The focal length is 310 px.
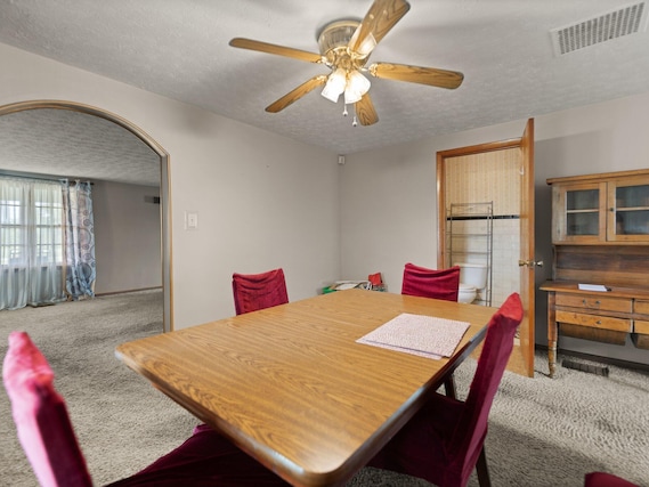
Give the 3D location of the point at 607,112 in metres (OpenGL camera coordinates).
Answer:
(2.48, 1.15, -2.65)

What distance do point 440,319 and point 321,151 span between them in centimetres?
316

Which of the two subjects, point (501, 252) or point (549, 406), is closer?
point (549, 406)

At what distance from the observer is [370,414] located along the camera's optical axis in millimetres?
720

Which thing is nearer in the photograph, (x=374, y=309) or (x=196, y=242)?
(x=374, y=309)

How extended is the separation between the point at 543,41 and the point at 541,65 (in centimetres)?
32

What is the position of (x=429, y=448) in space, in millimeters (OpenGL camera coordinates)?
(350, -684, -1012)

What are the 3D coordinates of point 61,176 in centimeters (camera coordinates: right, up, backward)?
(-494, 126, -577)

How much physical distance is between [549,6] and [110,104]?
2.82m

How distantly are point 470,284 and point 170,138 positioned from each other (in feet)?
12.3

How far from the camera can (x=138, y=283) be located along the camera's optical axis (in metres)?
6.92

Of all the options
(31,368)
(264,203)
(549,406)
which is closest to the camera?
(31,368)

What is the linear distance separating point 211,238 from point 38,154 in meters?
3.44

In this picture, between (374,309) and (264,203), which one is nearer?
(374,309)

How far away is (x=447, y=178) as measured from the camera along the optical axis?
430cm

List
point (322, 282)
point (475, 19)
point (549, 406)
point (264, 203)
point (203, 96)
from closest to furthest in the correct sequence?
point (475, 19) → point (549, 406) → point (203, 96) → point (264, 203) → point (322, 282)

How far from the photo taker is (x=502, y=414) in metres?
1.94

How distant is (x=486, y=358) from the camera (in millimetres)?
853

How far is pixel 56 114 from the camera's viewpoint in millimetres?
2931

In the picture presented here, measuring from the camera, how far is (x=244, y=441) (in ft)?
2.16

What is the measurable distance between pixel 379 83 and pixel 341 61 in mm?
805

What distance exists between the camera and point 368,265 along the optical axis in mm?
4162

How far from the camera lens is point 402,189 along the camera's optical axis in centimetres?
383
